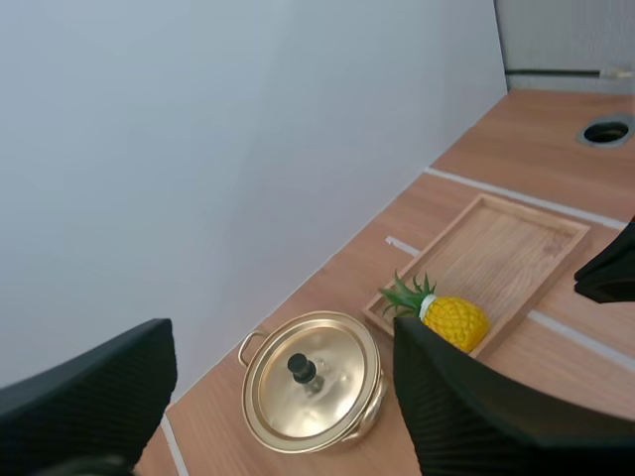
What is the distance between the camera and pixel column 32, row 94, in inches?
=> About 14 in
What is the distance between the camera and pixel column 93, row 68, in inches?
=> About 15 in
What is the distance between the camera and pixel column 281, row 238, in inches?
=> About 24 in
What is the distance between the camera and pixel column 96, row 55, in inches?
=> About 15 in
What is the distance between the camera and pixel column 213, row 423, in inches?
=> About 21 in
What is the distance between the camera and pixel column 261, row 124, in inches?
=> About 20 in
